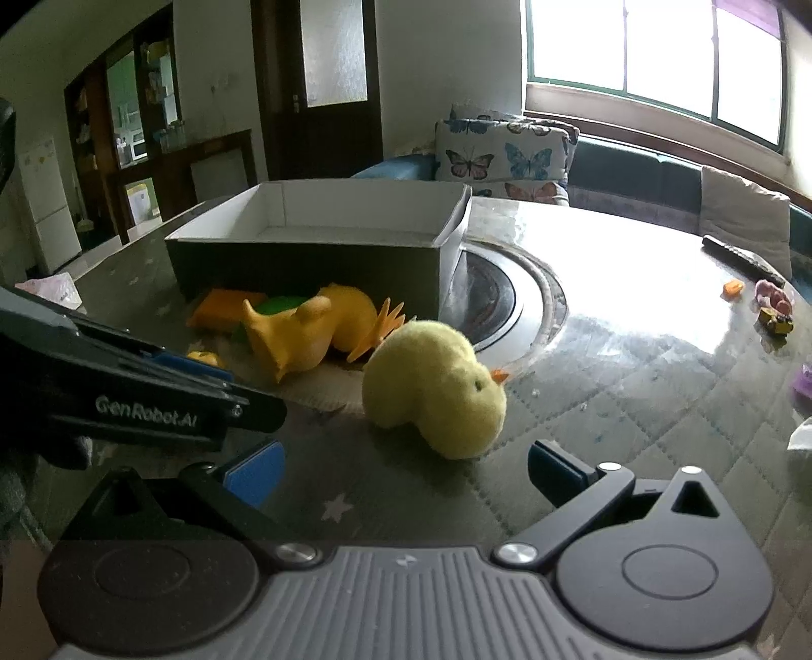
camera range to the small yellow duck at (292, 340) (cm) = 23.1
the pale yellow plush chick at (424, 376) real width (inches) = 3.1
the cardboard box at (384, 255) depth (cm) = 27.2
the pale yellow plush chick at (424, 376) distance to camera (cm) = 19.0
